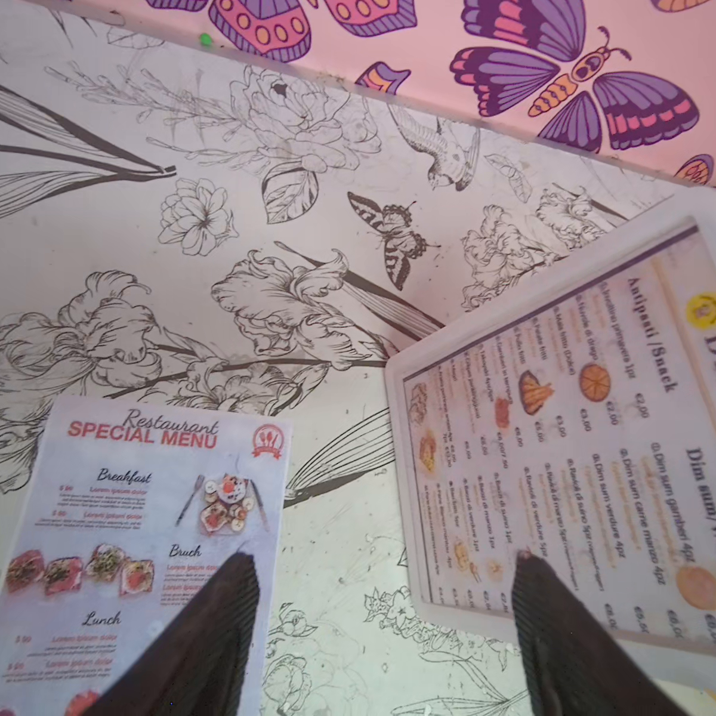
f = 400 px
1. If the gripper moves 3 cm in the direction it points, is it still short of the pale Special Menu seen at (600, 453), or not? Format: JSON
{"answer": true}
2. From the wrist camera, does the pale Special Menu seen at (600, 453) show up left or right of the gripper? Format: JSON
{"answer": "right"}
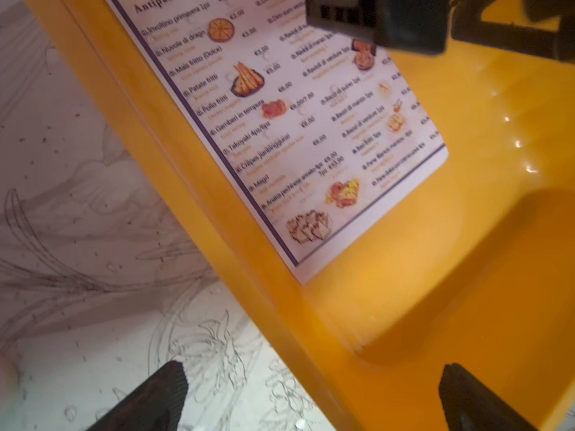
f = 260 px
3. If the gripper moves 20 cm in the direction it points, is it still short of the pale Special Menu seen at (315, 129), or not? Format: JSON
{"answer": false}
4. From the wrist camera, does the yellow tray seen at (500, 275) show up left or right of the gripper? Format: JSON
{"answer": "right"}
